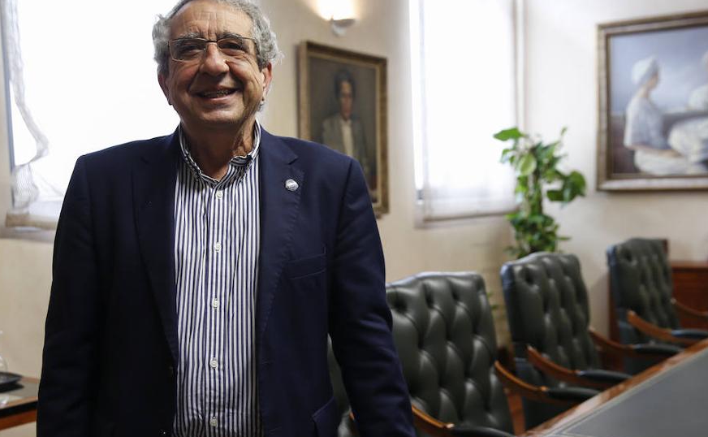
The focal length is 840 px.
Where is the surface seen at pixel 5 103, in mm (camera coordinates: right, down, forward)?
(-1288, -424, 3184)

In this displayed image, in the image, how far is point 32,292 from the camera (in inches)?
129

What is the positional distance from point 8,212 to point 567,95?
14.9 ft

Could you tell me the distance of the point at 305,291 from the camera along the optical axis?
146 cm

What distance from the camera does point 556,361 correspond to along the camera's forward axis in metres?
3.18

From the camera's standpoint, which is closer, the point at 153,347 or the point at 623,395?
the point at 153,347

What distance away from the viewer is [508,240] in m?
6.50

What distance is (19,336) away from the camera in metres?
3.25

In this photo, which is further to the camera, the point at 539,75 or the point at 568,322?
the point at 539,75

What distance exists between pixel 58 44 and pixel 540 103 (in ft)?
13.8

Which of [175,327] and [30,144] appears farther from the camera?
[30,144]

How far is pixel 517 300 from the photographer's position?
3092 millimetres

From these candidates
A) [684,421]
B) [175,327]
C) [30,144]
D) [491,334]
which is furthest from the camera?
[30,144]

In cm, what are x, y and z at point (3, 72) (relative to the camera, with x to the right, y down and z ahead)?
(-129, -54, 318)

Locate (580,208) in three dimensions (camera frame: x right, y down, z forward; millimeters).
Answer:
(1762, -79, 6419)

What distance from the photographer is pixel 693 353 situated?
9.28 feet

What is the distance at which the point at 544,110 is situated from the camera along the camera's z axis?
661 centimetres

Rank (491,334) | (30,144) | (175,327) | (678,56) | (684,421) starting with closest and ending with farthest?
(175,327) → (684,421) → (491,334) → (30,144) → (678,56)

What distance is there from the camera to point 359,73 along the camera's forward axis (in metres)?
4.97

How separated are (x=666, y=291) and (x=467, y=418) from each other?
84.5 inches

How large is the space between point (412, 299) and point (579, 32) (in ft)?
14.8

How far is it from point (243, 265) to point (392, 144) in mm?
3933

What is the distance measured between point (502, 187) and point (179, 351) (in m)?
5.28
